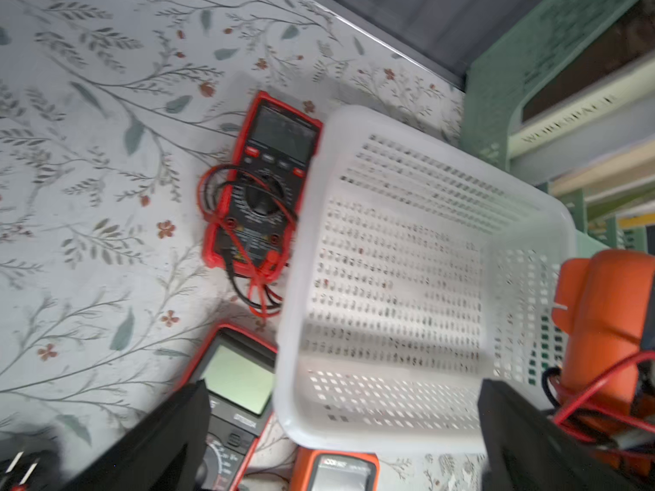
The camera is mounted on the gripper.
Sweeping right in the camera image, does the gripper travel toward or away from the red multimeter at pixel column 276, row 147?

away from

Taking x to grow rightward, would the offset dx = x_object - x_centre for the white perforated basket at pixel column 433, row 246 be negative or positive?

positive

